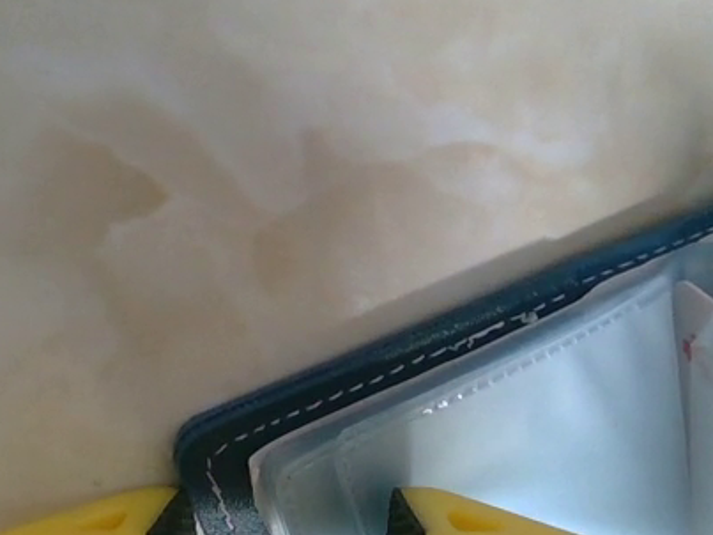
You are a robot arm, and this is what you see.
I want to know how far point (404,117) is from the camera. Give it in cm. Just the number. 8.2
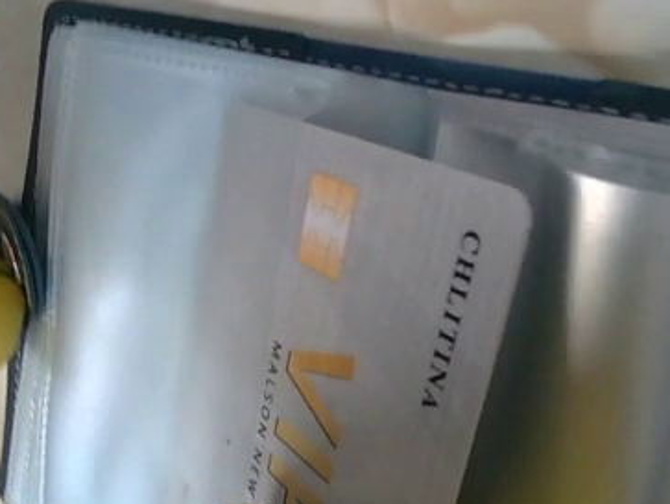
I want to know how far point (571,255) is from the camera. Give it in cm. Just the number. 8.2
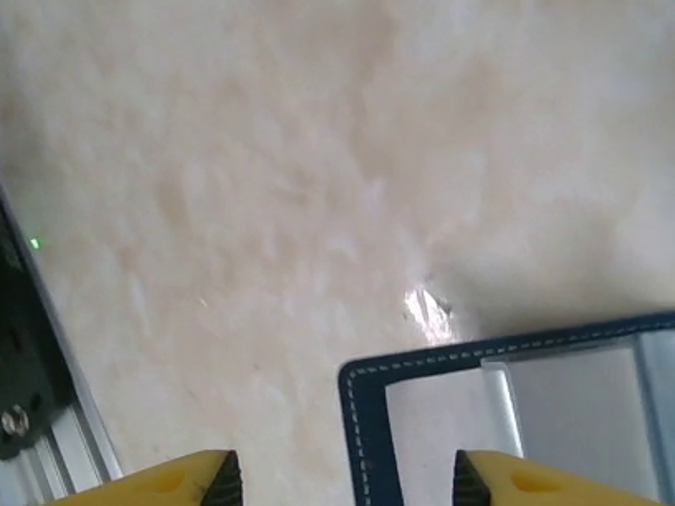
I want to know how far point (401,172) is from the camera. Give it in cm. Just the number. 20.6
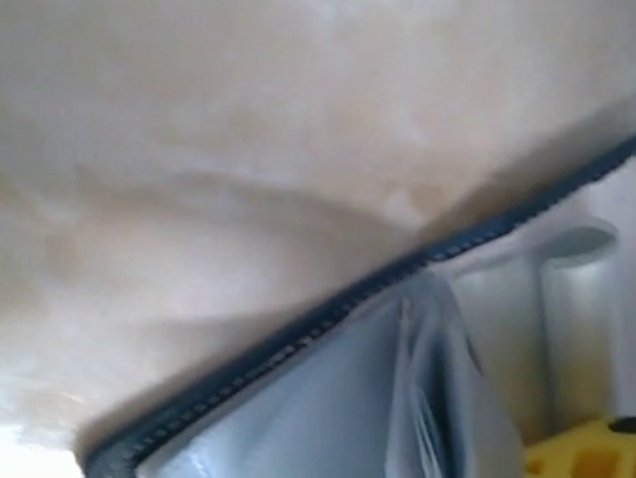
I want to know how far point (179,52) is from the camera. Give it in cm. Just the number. 12.4
